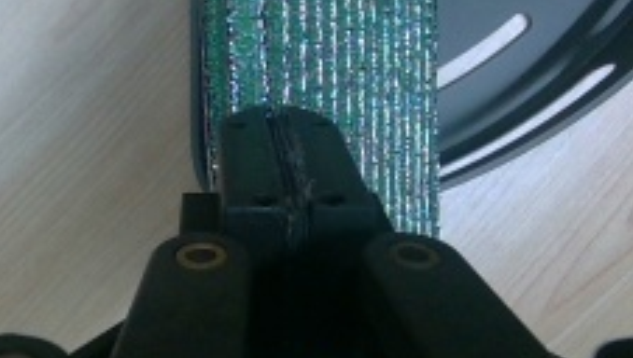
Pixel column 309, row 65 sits 14cm from the camera.
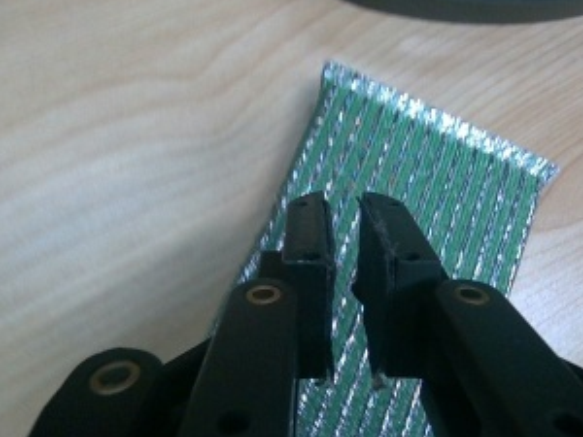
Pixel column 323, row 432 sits 12cm from the camera.
